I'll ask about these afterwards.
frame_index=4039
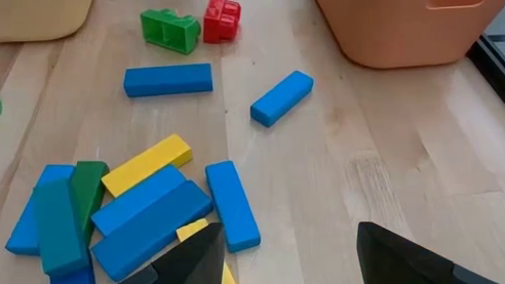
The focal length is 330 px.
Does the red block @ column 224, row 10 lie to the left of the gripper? Yes
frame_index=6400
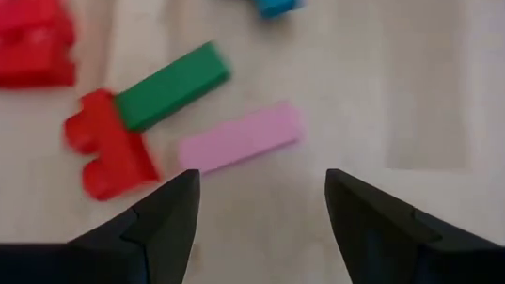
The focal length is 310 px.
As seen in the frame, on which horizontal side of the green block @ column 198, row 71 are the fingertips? right
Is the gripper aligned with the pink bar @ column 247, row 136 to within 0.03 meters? Yes
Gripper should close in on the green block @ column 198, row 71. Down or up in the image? up
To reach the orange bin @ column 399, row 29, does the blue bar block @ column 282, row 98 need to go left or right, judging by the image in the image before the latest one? right
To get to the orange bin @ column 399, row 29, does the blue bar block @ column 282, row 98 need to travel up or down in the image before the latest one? up
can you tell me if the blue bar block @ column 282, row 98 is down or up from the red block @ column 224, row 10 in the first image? down
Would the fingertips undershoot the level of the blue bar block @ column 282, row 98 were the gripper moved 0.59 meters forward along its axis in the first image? No
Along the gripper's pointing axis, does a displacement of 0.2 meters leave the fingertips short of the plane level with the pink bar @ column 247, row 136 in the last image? No
